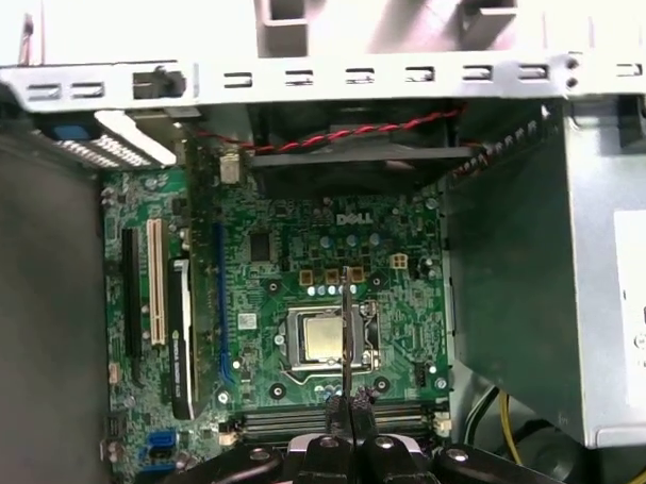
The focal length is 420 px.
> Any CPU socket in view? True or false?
true
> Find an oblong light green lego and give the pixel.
I can't spot any oblong light green lego.
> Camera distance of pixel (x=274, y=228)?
The camera sees pixel (x=274, y=228) at a depth of 31cm.
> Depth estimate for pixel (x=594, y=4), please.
The camera sees pixel (x=594, y=4) at a depth of 34cm.
